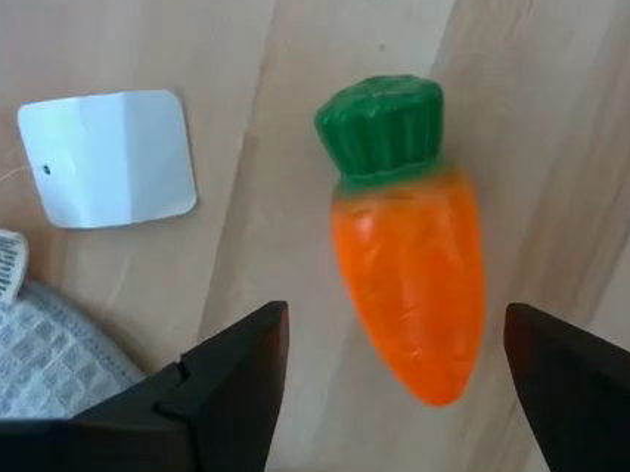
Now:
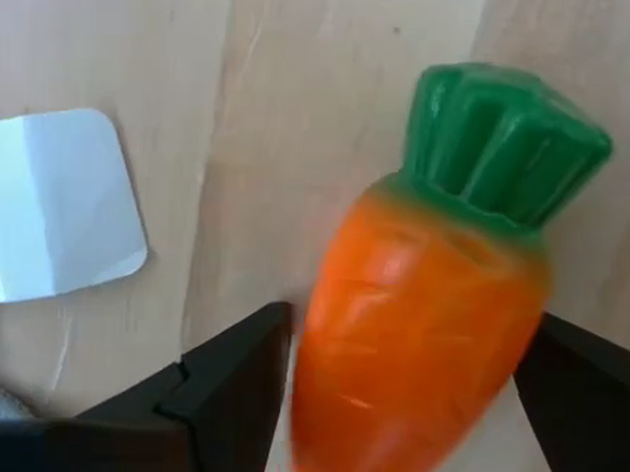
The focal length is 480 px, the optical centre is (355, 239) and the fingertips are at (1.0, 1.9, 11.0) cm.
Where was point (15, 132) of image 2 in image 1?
[113, 104]
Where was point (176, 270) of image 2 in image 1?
[217, 212]
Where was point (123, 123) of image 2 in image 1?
[187, 102]
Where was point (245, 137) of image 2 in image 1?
[274, 119]
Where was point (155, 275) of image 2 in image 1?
[201, 214]
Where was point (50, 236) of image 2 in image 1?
[131, 180]
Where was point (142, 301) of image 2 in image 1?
[189, 234]
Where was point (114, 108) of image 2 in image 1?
[181, 91]
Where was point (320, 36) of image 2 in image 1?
[330, 50]
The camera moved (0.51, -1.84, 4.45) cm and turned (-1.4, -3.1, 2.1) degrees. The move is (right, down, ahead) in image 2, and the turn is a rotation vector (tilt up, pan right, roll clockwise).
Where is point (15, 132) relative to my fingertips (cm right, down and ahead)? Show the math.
Match in image 1: (113, 104)
Lens distortion: small
Corrected for the turn = (113, 104) rotated by (1.4, 3.1, -2.1) degrees = (138, 103)
Shift in x = 138 - 15 = 123 px
Pixels from centre = 138 - 355 = -217 px
Depth = (focal length * move right - pixels from centre * move ahead) / shift = (480 * 0.51 - (-217) * 4.45) / 123 = (244.8 - (-965.65)) / 123 = 1210.45 / 123 = 9.8 cm
Right of the camera = (x - centre x) * depth / focal length = (15 - 355) * 9.8 / 480 = -6.9 cm
Down from the camera = (y - centre y) * depth / focal length = (132 - 239) * 9.8 / 480 = -2.2 cm
From the fingertips = (right, down, depth) - fingertips = (-6.9, -2.2, 9.8) - (1.0, 1.9, 11.0) = (-7.9, -4.1, -1.2) cm
Would closing now pinch that exact spot? no
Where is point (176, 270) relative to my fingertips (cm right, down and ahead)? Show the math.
Match in image 1: (217, 212)
Lens distortion: small
Corrected for the turn = (217, 212) rotated by (1.4, 3.1, -2.1) degrees = (243, 205)
Shift in x = 243 - 176 = 67 px
Pixels from centre = 243 - 355 = -112 px
Depth = (focal length * move right - pixels from centre * move ahead) / shift = (480 * 0.51 - (-112) * 4.45) / 67 = (244.8 - (-498.4)) / 67 = 743.2 / 67 = 11.1 cm
Right of the camera = (x - centre x) * depth / focal length = (176 - 355) * 11.1 / 480 = -4.1 cm
Down from the camera = (y - centre y) * depth / focal length = (270 - 239) * 11.1 / 480 = 0.7 cm
From the fingertips = (right, down, depth) - fingertips = (-4.1, 0.7, 11.1) - (1.0, 1.9, 11.0) = (-5.1, -1.2, 0.1) cm
Would closing now pinch that exact spot? no
